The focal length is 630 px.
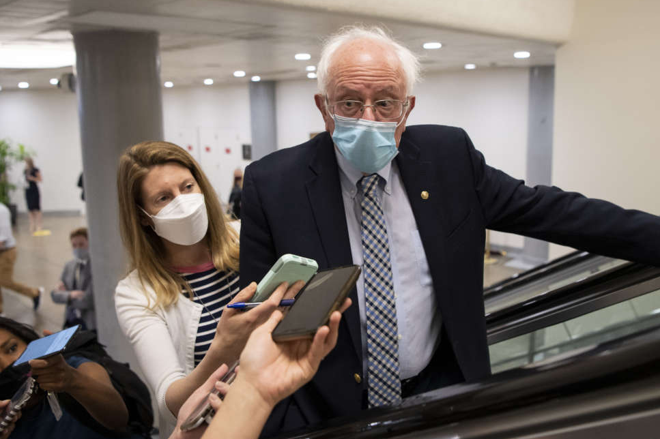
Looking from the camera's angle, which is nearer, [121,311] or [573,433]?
[573,433]

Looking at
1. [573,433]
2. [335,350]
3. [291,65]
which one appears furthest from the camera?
[291,65]

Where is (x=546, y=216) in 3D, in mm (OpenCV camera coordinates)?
(712, -10, 2028)

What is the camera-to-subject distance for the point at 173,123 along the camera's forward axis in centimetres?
2042

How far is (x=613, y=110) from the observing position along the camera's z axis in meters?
6.47

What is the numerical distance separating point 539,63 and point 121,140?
26.0 feet

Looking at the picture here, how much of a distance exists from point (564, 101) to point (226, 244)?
563 centimetres

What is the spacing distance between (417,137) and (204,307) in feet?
3.27

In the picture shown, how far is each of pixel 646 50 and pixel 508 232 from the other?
16.1ft

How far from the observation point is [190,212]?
7.65 feet

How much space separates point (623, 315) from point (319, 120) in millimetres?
13927

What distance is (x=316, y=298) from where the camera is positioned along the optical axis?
1.32m

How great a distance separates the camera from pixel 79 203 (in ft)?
66.9

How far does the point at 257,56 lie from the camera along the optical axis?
9216mm

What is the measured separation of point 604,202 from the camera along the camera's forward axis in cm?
202

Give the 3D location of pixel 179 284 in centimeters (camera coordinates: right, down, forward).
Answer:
(-56, 24, 238)

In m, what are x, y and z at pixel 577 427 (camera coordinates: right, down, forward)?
(0.40, 0.34, 0.99)

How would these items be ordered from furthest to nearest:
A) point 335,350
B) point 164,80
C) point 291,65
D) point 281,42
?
point 164,80 → point 291,65 → point 281,42 → point 335,350

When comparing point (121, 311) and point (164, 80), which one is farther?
point (164, 80)

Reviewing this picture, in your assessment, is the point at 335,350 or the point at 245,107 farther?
the point at 245,107

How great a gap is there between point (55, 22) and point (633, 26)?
5.28 metres

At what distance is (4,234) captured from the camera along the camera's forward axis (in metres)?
9.40

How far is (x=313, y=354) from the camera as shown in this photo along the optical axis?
1223 millimetres
